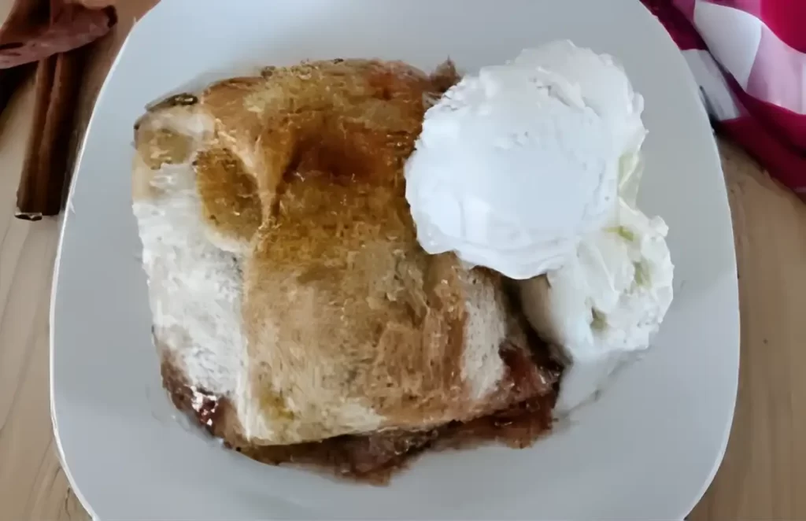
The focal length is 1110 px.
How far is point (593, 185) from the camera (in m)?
0.24
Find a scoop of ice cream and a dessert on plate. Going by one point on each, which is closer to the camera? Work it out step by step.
Scoop of ice cream: at (525, 159), depth ≈ 23.7 cm
Dessert on plate: at (394, 252), depth ≈ 26.7 cm
Comparison: 23.7 < 26.7
Answer: scoop of ice cream
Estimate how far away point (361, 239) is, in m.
0.27
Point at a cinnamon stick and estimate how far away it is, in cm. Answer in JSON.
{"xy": [50, 136], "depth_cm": 35.3}
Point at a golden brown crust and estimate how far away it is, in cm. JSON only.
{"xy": [334, 256], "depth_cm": 26.6}
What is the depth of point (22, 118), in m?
0.37
